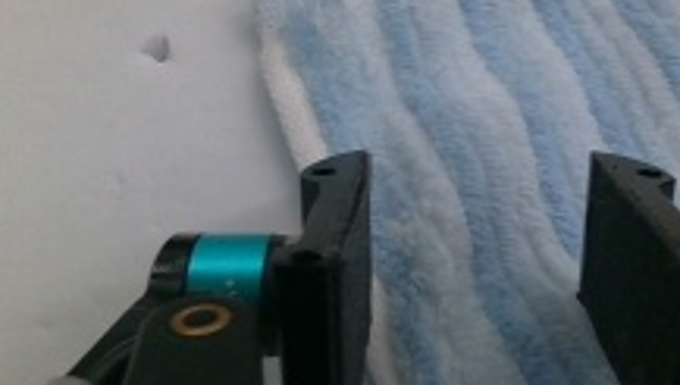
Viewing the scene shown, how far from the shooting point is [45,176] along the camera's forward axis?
128 millimetres

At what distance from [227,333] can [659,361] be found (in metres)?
0.05

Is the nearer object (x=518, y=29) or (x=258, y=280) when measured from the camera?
(x=258, y=280)

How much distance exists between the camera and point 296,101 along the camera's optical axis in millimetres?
129

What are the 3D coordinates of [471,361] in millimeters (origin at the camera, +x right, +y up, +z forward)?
(18, -24, 94)

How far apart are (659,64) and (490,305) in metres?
0.09

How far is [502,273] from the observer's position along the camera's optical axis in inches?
4.03

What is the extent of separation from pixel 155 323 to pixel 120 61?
0.09 meters

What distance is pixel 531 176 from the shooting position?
0.381 feet

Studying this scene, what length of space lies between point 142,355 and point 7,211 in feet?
0.23

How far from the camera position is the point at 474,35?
5.57 inches

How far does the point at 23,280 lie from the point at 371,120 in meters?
0.06

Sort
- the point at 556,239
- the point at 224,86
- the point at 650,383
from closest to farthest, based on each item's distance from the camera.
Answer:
the point at 650,383, the point at 556,239, the point at 224,86

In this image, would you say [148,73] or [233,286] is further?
[148,73]

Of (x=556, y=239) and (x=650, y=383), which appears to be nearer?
(x=650, y=383)

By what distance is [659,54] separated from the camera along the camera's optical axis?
0.503 ft

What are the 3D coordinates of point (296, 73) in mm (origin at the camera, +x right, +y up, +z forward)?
(-8, 23, 134)

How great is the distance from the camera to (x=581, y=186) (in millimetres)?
119

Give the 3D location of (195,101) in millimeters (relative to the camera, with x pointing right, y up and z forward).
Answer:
(-28, 18, 139)

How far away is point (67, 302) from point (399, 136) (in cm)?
6.1

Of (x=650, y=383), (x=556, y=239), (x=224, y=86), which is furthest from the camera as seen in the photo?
(x=224, y=86)

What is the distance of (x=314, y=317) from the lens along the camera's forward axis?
7.4 cm

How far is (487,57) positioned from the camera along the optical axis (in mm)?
137
